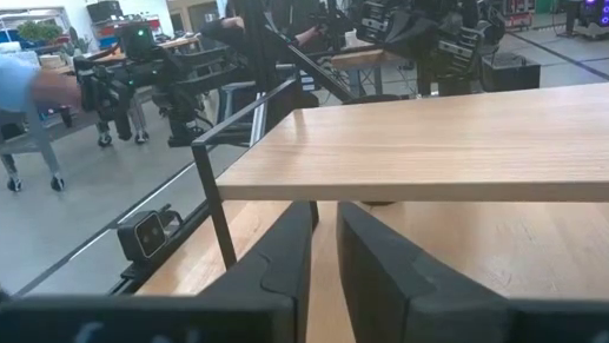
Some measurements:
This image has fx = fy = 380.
**Question:** In this image, which is closer: the shelf at (472, 140) or the spot at (146, 236)?
**Answer:** shelf at (472, 140)

**Question:** Depth-wise, how much farther is the spot at (556, 15) than the spot at (384, 337)? In inches, please.
**Answer:** 141.8

**Question:** I need the depth offset of the spot at (456, 243) relative to the spot at (236, 278), please. In inches, please.
**Answer:** 13.4

**Question:** Looking at this photo, what's the depth of the spot at (77, 24)? In inches, please.
**Answer:** 142.9

